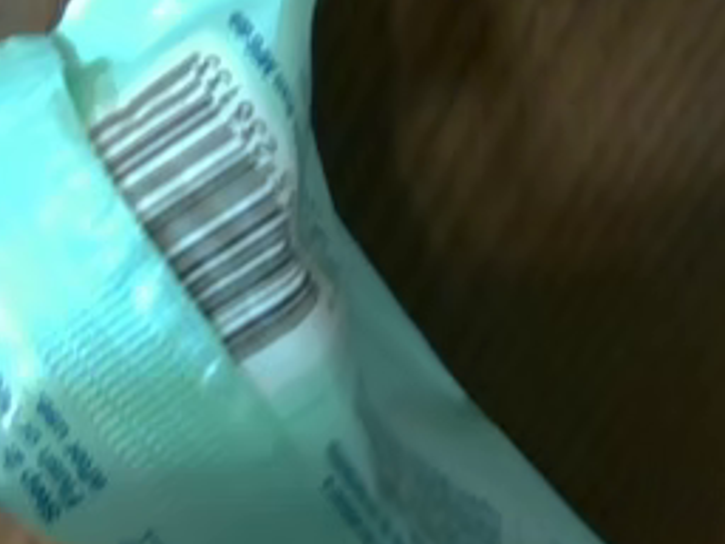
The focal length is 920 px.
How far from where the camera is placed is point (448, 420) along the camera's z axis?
0.116 metres

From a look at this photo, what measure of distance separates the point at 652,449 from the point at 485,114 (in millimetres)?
61

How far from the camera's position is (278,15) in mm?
75

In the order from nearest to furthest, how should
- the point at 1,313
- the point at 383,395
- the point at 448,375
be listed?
1. the point at 1,313
2. the point at 383,395
3. the point at 448,375

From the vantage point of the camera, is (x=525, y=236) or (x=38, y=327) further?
(x=525, y=236)

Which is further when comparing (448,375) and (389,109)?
(448,375)

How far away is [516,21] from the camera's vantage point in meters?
0.105

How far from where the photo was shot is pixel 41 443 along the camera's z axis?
7.0cm

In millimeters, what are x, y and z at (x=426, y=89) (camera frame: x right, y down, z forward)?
(7, -21, 108)

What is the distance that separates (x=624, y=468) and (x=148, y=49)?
100 millimetres

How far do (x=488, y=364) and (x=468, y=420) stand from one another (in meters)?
0.012

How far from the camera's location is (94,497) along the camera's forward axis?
7.1 centimetres

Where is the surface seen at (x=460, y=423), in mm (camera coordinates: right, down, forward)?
(12, 19, 117)

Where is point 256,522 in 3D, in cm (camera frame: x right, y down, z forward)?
(-0.9, 2.1, 7.6)

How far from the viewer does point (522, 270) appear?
12.3 cm

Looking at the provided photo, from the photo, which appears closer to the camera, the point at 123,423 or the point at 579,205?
the point at 123,423

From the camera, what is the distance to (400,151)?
0.367ft

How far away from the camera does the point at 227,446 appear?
73 mm

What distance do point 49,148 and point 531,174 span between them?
0.064m

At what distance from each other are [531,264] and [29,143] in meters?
0.071

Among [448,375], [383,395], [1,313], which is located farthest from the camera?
[448,375]

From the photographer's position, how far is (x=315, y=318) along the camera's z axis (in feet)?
0.247
